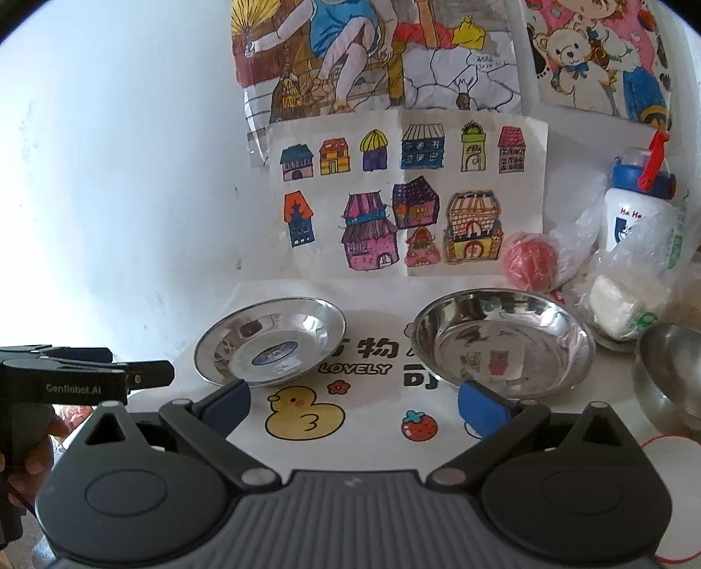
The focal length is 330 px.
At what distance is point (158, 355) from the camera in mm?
677

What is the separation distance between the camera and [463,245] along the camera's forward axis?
0.424 metres

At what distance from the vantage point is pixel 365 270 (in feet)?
1.569

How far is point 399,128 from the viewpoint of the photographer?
1.205 feet

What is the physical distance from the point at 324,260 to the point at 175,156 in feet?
1.030

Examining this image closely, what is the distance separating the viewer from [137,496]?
0.040 meters

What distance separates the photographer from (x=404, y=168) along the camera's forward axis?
393mm

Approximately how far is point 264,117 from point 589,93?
46.4 centimetres

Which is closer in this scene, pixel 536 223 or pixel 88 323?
pixel 536 223

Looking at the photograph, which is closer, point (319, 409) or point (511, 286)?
point (319, 409)

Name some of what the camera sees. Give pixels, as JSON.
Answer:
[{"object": "steel bowl", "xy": [674, 372]}]

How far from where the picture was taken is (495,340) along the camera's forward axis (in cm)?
28.9

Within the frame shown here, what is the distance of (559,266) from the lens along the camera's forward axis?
32.7cm

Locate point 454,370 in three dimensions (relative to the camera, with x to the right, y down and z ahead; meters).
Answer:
(0.083, 0.056, 0.257)

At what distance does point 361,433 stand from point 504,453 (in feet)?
0.598

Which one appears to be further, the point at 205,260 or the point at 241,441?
the point at 205,260

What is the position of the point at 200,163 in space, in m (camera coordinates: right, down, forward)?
(-0.246, -0.224, 0.439)

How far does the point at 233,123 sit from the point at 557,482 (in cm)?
51.6
